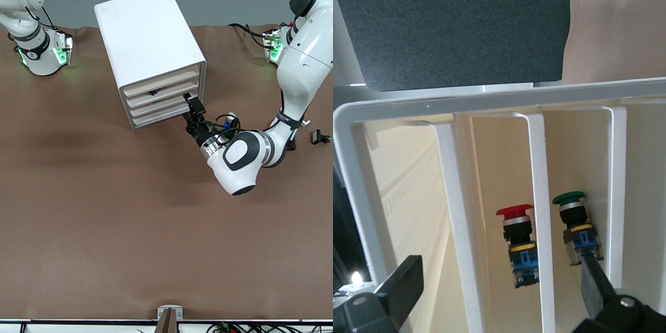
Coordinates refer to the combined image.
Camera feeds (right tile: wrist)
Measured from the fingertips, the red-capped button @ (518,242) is 10.9cm away.
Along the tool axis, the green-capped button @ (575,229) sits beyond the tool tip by 12.2cm.
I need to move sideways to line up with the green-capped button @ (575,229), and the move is 7.1cm to the right.
